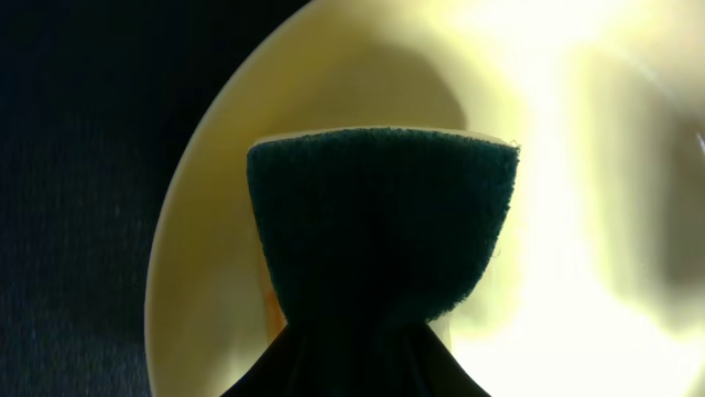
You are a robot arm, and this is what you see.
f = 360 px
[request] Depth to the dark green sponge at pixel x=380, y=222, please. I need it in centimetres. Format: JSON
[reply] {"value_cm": 8.2}
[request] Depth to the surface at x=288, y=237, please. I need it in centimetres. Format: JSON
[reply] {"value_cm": 8.1}
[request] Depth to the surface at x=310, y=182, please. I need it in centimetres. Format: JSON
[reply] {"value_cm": 7.9}
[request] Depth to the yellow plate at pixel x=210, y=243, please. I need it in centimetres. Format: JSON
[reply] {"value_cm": 9.4}
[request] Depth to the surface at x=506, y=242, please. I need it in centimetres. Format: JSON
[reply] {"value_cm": 10.6}
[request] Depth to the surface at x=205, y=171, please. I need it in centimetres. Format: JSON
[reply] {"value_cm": 9.0}
